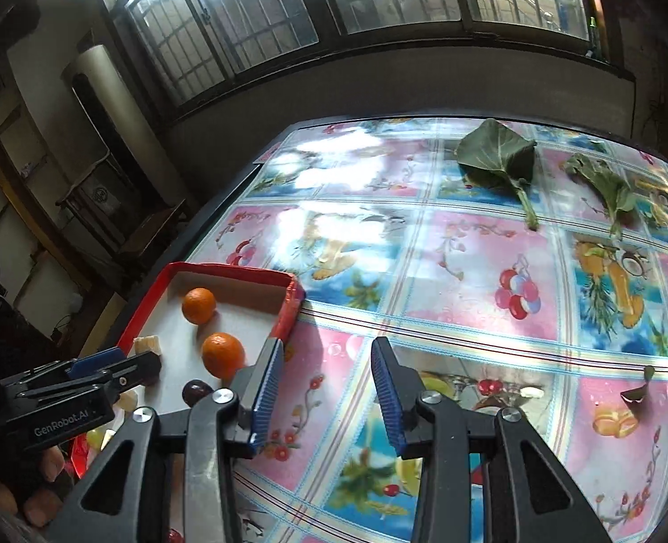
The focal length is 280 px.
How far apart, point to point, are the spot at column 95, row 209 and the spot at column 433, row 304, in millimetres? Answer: 1663 mm.
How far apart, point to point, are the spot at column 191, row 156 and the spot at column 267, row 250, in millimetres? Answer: 1656 mm.
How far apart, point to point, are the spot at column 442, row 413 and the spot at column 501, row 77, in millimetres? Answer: 1149 mm.
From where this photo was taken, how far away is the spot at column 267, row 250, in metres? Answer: 0.297 m.
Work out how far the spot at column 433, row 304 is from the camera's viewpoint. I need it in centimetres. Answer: 19.4 cm.
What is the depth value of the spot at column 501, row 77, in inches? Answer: 27.0 in.
